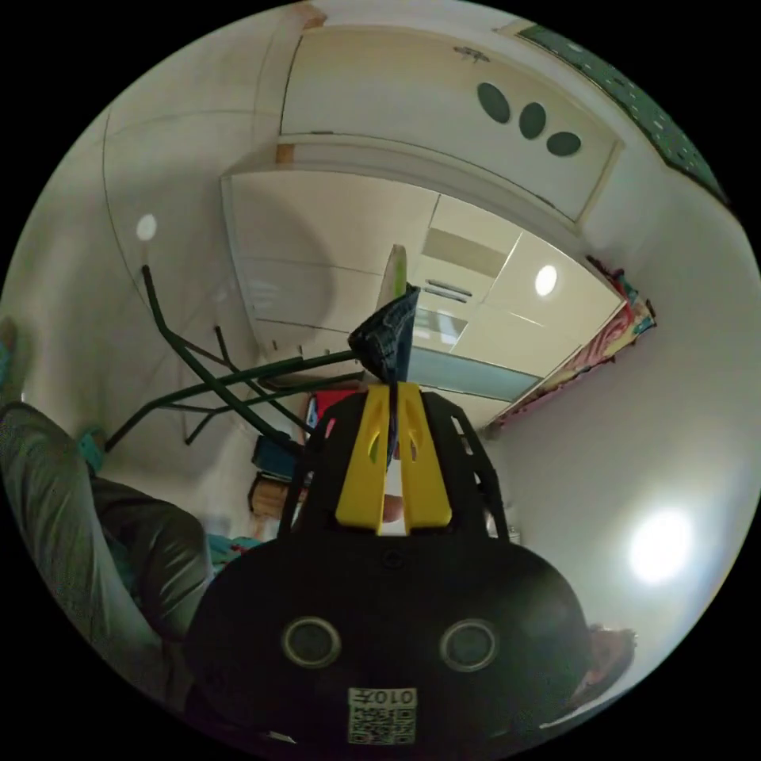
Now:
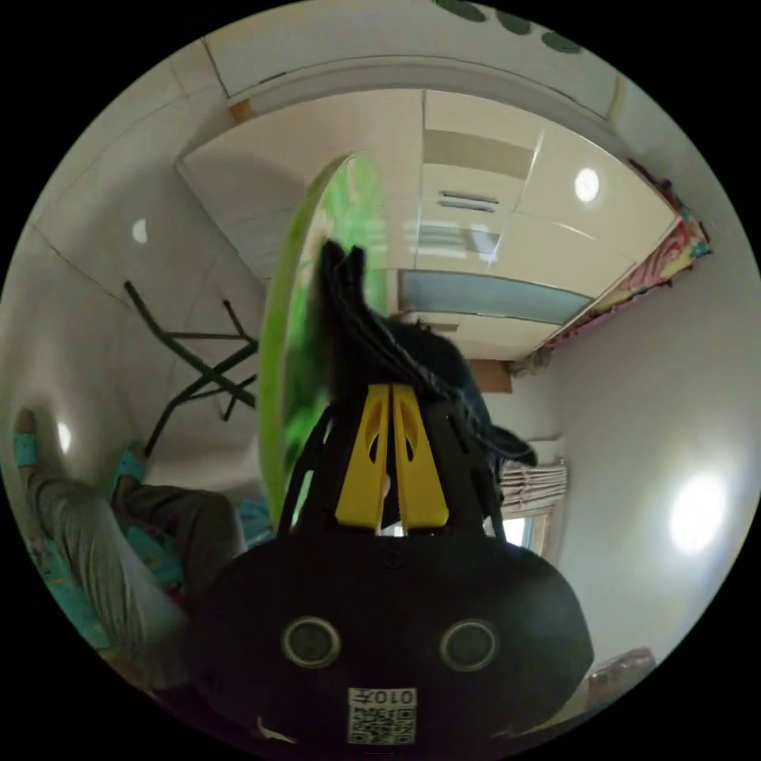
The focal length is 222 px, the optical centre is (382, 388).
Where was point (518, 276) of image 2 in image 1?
[477, 357]
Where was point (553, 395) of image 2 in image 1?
[502, 467]
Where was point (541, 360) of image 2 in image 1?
[491, 434]
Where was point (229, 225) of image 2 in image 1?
[242, 259]
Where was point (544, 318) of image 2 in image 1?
[496, 395]
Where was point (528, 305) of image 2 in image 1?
[483, 383]
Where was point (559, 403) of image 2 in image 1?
[507, 474]
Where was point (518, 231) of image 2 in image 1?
[483, 320]
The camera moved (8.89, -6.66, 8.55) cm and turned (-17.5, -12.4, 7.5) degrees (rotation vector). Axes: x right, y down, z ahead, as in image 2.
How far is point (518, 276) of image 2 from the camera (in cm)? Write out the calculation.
In image 1: (477, 357)
Lens distortion: too large to triangulate
Depth by eye ≈ 107.8 cm
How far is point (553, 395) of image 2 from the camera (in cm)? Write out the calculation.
In image 1: (502, 467)
Lens distortion: too large to triangulate
Depth by eye ≈ 260.6 cm
